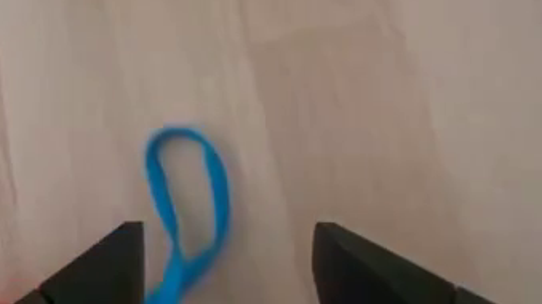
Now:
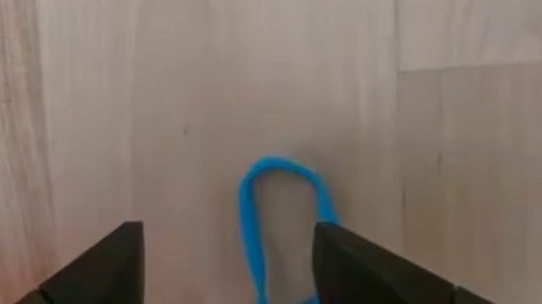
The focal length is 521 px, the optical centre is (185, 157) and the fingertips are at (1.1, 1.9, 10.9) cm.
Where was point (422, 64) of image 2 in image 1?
[268, 38]
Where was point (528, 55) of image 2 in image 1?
[343, 20]
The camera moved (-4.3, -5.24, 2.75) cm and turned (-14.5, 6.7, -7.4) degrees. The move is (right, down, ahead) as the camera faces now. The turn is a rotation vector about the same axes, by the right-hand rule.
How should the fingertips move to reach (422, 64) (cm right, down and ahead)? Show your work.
In image 1: (268, 38)
Lens distortion: small
Corrected for the turn = (268, 38) rotated by (14.5, -6.7, 7.4) degrees = (236, -100)
Shift in x = 236 - 422 = -186 px
Pixels from centre = 236 - 185 = 51 px
Depth = (focal length · move right - pixels from centre · move ahead) / shift = (521 · (-4.3) - 51 · 2.75) / (-186) = (-2240.3 - 140.25) / (-186) = -2380.55 / (-186) = 12.8 cm
Right of the camera = (x - centre x) · depth / focal length = (422 - 185) · 12.8 / 521 = 5.8 cm
Down from the camera = (y - centre y) · depth / focal length = (64 - 157) · 12.8 / 521 = -2.3 cm
From the fingertips = (right, down, depth) - fingertips = (5.8, -2.3, 12.8) - (1.1, 1.9, 10.9) = (4.7, -4.2, 1.9) cm
Between the fingers? no
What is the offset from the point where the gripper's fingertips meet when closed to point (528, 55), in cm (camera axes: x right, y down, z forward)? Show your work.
In image 1: (343, 20)
Lens distortion: small
Corrected for the turn = (343, 20) rotated by (14.5, -6.7, 7.4) degrees = (317, -107)
Shift in x = 317 - 528 = -211 px
Pixels from centre = 317 - 185 = 132 px
Depth = (focal length · move right - pixels from centre · move ahead) / shift = (521 · (-4.3) - 132 · 2.75) / (-211) = (-2240.3 - 363) / (-211) = -2603.3 / (-211) = 12.3 cm
Right of the camera = (x - centre x) · depth / focal length = (528 - 185) · 12.3 / 521 = 8.1 cm
Down from the camera = (y - centre y) · depth / focal length = (55 - 157) · 12.3 / 521 = -2.4 cm
From the fingertips = (right, down, depth) - fingertips = (8.1, -2.4, 12.3) - (1.1, 1.9, 10.9) = (7.0, -4.3, 1.4) cm
Between the fingers? no
